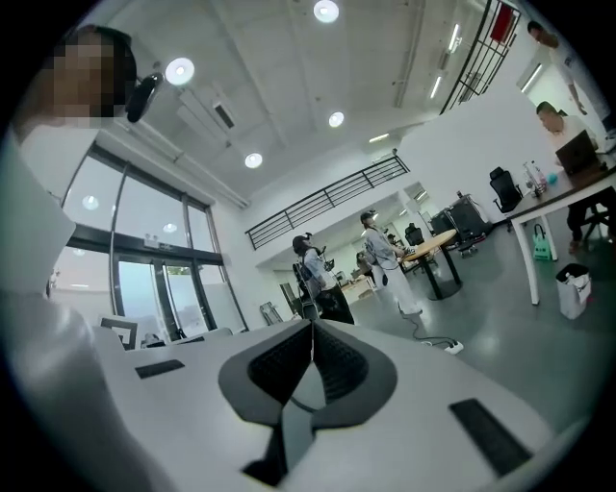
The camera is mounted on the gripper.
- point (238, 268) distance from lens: 12 feet
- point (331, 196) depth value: 15 feet
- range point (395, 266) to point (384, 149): 19 feet
